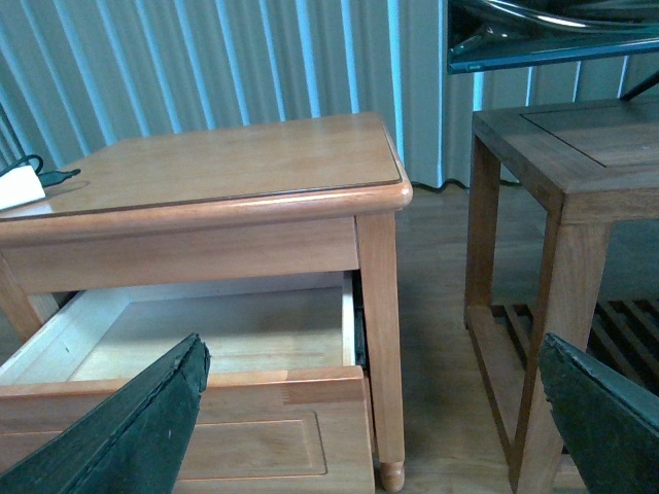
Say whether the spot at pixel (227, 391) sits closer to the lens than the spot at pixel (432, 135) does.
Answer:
Yes
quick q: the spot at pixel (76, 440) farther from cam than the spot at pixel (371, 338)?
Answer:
No
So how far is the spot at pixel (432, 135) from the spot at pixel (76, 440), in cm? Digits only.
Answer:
154.8
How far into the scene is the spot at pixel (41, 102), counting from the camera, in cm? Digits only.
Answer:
149.1
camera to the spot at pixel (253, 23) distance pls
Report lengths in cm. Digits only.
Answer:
134.1
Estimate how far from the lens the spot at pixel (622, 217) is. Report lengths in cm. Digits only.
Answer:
37.0
